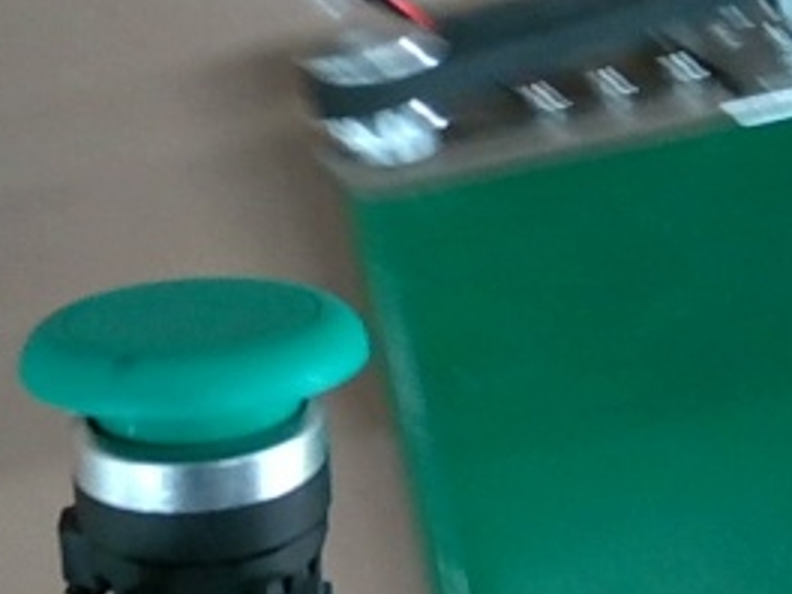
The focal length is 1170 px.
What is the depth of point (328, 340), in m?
0.131
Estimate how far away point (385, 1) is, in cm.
28.4
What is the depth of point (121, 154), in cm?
30.1
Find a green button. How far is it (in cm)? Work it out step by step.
Pixel: (187, 361)
Edge pixels: (22, 363), (364, 363)
Size in the image = 364 - 22 = 342 px
True size: about 3.8 cm
Distance = focal length * true size / size in the image = 1170 * 3.8 / 342 = 13.0 cm
